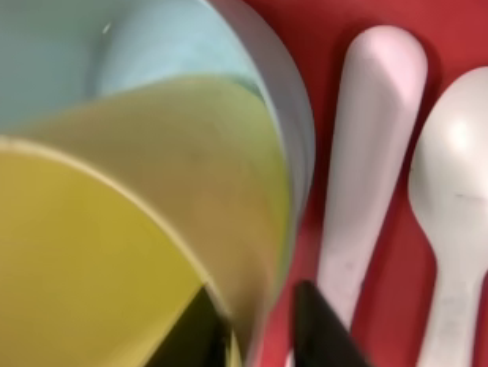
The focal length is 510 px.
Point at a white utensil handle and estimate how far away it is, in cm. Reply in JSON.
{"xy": [450, 351], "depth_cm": 15.2}
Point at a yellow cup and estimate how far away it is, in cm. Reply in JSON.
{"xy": [62, 227], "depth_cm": 13.2}
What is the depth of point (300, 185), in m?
0.139
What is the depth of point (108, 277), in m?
0.136
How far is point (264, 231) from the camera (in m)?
0.102
